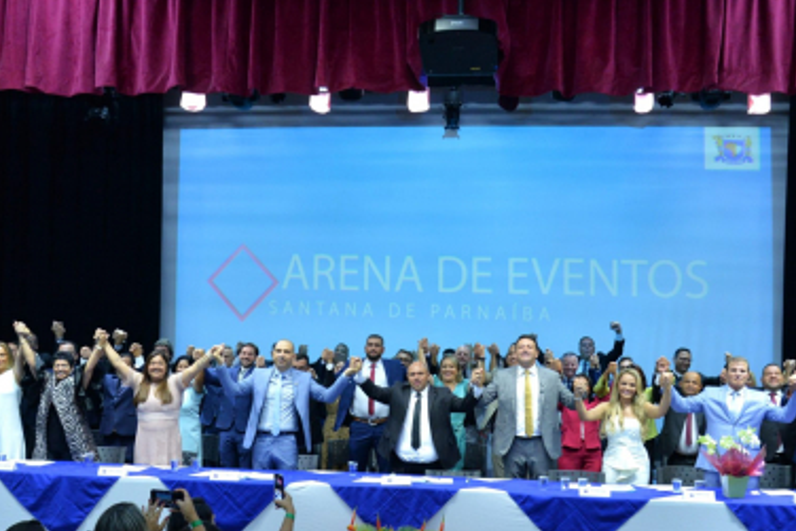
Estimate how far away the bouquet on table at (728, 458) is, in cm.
432.4
